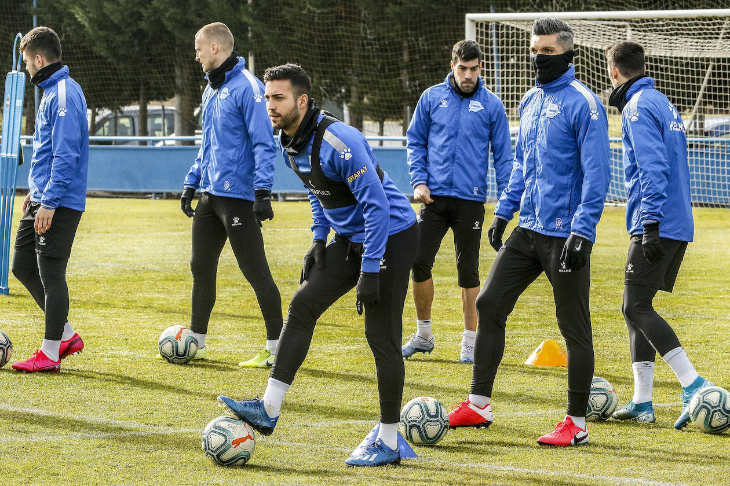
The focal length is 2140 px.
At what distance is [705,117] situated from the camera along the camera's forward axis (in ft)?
148

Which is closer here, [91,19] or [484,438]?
[484,438]

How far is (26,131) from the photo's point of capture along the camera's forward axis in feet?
200

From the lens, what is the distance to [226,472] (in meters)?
9.78

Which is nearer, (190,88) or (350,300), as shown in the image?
(350,300)

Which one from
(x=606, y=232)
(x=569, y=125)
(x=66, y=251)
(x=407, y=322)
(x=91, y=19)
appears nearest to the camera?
(x=569, y=125)

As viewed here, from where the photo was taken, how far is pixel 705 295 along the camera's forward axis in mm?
21910

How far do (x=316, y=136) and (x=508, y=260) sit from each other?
5.72ft

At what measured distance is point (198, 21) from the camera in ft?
178

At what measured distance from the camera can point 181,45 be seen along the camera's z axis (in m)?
56.0

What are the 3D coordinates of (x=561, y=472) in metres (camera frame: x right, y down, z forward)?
(0.91, 1.06, 9.87)

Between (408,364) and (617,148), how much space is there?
1192 inches

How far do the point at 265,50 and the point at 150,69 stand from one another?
5.08m

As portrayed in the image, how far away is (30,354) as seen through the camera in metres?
15.3

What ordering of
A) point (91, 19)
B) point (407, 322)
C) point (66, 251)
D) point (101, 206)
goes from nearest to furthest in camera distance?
1. point (66, 251)
2. point (407, 322)
3. point (101, 206)
4. point (91, 19)

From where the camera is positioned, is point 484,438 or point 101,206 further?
point 101,206

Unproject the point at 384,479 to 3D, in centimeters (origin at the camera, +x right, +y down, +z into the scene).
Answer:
(9, 106, 956)

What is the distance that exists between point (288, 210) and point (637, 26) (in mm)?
8528

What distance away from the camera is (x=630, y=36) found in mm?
38360

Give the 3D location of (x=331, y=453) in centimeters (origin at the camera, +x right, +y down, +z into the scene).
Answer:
(-16, 103, 1043)

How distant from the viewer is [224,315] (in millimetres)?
19355

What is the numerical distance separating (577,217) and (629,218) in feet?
4.22

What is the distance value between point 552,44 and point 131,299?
10418 mm
